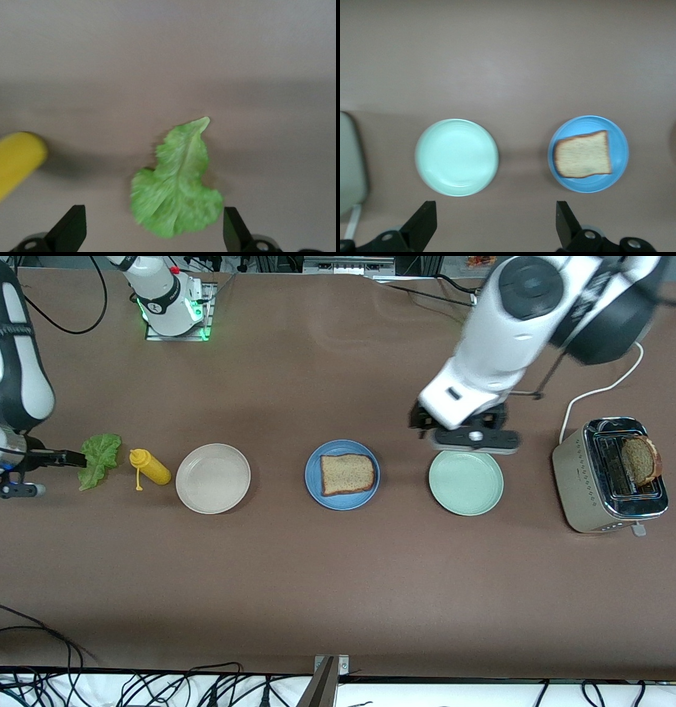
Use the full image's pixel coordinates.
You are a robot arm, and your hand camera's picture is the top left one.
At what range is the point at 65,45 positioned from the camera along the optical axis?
0.825 ft

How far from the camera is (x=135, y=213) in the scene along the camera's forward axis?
0.952 feet

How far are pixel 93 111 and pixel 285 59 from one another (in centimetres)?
22.3

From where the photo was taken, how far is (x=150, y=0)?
236 millimetres

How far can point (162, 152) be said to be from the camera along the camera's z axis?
0.916 feet

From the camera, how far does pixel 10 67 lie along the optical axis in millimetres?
259

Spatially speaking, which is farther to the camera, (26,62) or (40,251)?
(26,62)

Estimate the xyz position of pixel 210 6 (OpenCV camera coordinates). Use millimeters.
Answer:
(43, -122, 237)

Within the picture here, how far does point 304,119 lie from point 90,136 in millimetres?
257

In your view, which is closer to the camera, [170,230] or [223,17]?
[223,17]

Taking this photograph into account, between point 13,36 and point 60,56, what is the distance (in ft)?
0.167

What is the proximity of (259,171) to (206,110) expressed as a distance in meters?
0.108

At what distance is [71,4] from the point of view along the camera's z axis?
238 mm

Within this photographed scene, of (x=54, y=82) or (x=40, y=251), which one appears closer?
(x=40, y=251)

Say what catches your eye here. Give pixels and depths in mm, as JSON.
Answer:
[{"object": "leaf", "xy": [177, 183], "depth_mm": 286}]

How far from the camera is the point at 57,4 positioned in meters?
0.239

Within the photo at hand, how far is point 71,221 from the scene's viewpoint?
12.9cm

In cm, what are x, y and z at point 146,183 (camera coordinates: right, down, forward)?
(-2.6, 7.0, 28.6)
